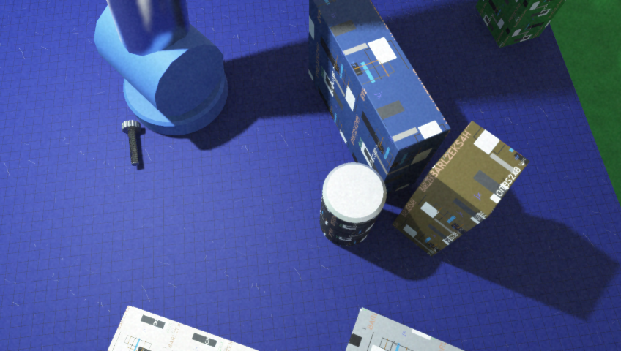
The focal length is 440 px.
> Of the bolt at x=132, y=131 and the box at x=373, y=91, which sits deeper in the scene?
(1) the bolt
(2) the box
1
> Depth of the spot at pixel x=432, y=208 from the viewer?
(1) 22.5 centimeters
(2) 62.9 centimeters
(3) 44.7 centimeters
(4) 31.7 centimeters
3
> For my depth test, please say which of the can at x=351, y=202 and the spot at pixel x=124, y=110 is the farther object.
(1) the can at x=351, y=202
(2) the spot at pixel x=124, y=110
2
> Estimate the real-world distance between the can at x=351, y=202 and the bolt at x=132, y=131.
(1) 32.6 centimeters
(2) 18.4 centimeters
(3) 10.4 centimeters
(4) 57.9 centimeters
1
